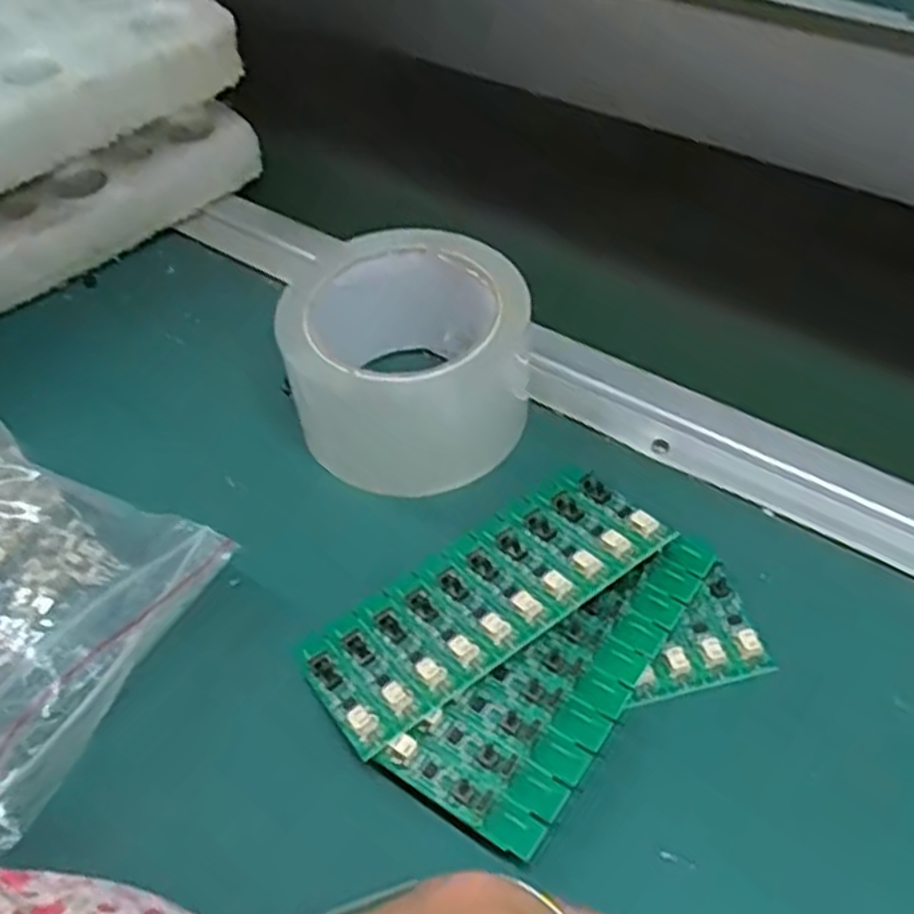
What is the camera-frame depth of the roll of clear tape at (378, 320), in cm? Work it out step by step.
Edges: (402, 228), (402, 498)
Physical size across the view ≈ 11.8 cm
Apparent size = 498 - 228 = 270 px
Focal length ≈ 890 px
Depth = focal length × physical size / apparent size = 890 × 11.8 / 270 = 38.9 cm
